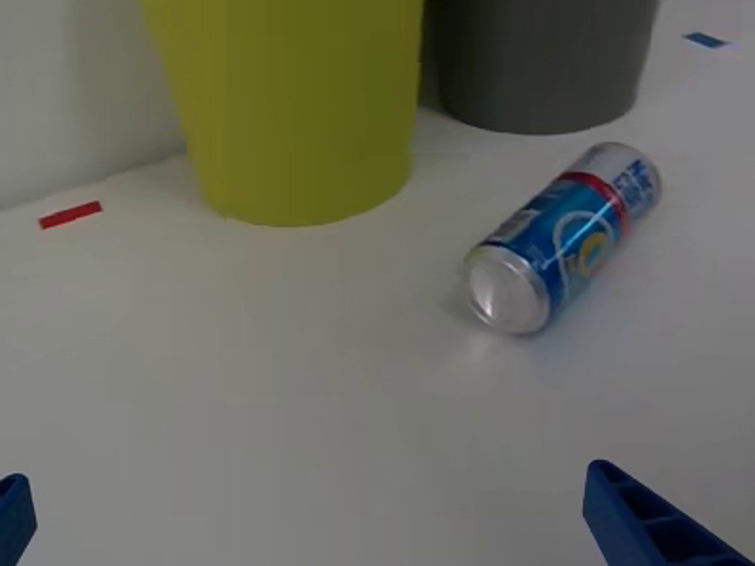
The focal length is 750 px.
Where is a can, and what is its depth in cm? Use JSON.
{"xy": [549, 250], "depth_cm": 37.1}
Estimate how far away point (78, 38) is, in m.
0.543
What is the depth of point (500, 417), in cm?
34.7
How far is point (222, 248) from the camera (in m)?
0.499
